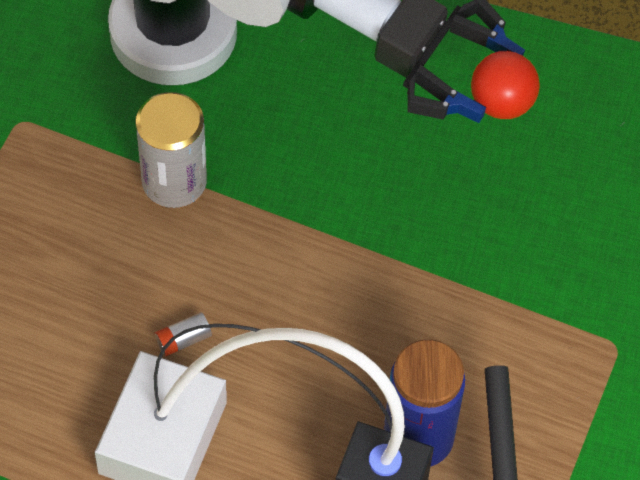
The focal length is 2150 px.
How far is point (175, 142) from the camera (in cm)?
208.0
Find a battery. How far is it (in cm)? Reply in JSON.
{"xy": [185, 339], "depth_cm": 209.0}
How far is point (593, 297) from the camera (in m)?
2.147
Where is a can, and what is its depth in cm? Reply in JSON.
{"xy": [172, 149], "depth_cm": 208.0}
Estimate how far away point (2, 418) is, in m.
2.069
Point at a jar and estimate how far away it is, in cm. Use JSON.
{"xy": [429, 394], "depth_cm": 192.4}
